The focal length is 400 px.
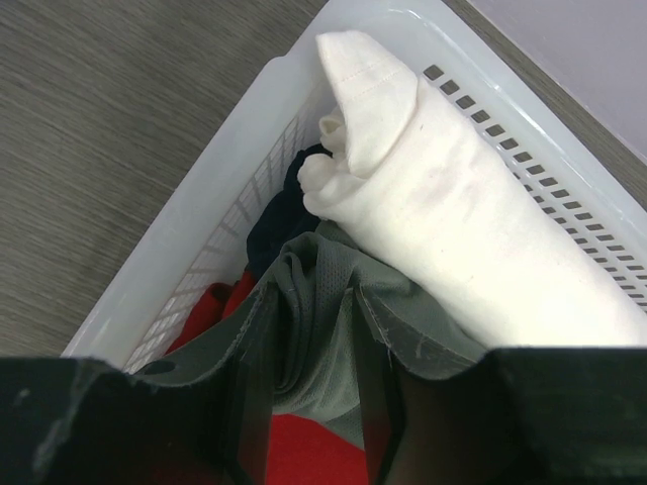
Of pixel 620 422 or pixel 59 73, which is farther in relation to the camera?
pixel 59 73

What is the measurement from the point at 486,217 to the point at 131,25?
0.696ft

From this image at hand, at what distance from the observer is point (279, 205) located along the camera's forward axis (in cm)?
20.1

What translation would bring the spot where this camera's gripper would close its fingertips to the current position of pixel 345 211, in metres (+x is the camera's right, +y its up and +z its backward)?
(0.011, 0.031, -0.007)

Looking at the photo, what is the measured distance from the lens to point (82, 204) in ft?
0.70

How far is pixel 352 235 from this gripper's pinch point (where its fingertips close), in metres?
0.03

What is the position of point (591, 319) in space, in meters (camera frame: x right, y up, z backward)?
(0.138, -0.039, -0.203)

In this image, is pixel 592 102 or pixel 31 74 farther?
pixel 592 102

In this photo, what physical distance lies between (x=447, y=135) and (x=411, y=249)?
49mm

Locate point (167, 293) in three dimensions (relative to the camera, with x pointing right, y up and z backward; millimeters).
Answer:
(-56, -17, -141)

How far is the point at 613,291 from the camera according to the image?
212 mm

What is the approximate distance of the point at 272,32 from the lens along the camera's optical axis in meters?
0.24

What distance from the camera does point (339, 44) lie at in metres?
0.14

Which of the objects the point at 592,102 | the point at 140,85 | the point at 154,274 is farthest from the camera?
the point at 592,102

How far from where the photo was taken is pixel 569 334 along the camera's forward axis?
0.653 ft

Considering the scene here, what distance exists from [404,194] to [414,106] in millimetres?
34

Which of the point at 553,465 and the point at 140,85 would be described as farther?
the point at 140,85

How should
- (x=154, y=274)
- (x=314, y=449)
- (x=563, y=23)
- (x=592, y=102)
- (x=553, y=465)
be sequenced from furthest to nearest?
(x=592, y=102)
(x=563, y=23)
(x=314, y=449)
(x=154, y=274)
(x=553, y=465)

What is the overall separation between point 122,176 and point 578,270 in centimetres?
24.7

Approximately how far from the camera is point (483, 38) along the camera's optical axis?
0.937 feet

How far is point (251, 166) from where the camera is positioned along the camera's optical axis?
0.479ft

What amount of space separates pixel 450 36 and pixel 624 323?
0.18 m

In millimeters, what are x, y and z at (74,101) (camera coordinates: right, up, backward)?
(-134, 77, -210)

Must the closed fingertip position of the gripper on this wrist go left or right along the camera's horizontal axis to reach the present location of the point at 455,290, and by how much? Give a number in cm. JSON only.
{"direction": "right", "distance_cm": 6.2}

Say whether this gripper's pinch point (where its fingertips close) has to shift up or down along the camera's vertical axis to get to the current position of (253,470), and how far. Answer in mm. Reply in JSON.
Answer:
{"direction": "down", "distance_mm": 34}

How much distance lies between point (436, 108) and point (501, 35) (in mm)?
187

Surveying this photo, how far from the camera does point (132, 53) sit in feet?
0.71
